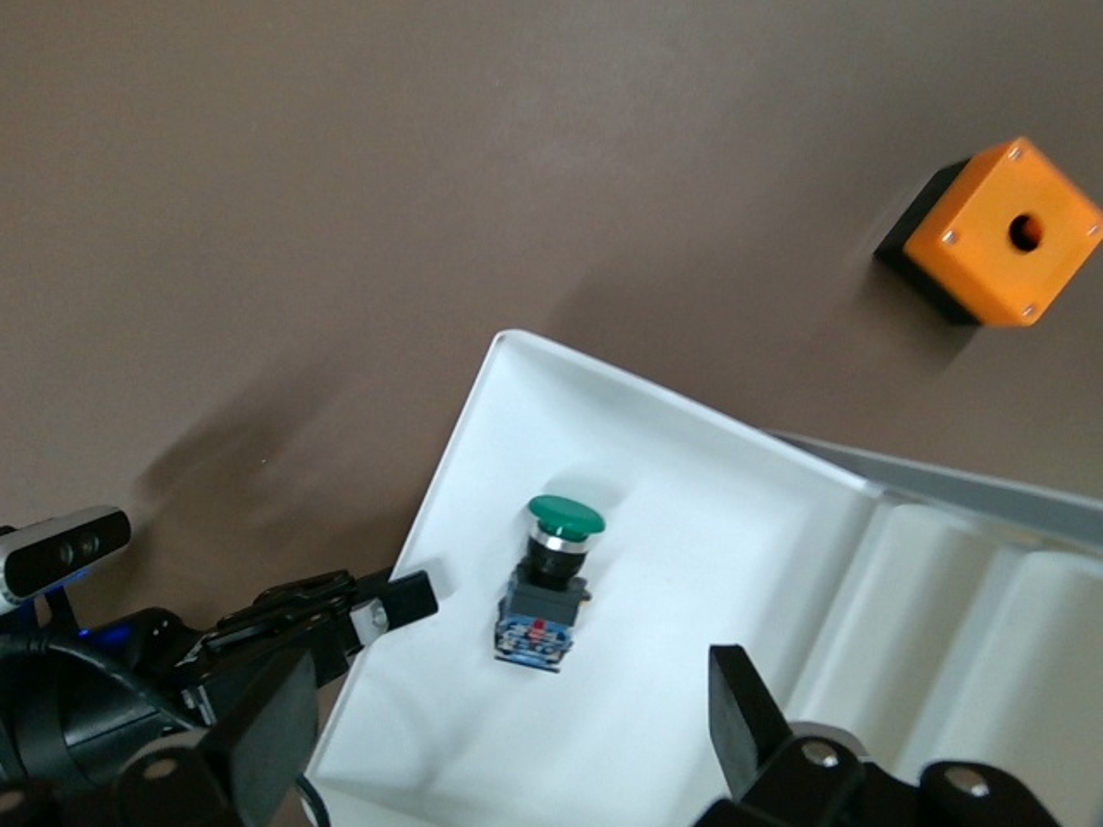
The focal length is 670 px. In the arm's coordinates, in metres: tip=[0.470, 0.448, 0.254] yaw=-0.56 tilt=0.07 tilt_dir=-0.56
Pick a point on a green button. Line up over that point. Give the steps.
Green button: pixel (548, 581)
Going straight down, the gripper lands at: (507, 490)
Gap right in the image ≈ 0.019 m
Gap up in the image ≈ -0.038 m
Image right, in the arm's axes = (cos(yaw), sin(yaw)) = (cos(-0.56), sin(-0.56)) = (0.847, -0.531)
Image up, in the arm's axes = (-sin(yaw), cos(yaw)) = (0.531, 0.847)
Move = gap right · image right + gap up · image up = 0.019 · (0.847, -0.531) + (-0.038) · (0.531, 0.847) = (-0.004, -0.042) m
New position = tip + move = (0.470, 0.448) + (-0.004, -0.042) = (0.466, 0.406) m
Length of the move = √((-0.004)² + (-0.042)²) = 0.042 m
Lined up before the move (within 0.02 m)? 0.042 ≥ 0.02, so no
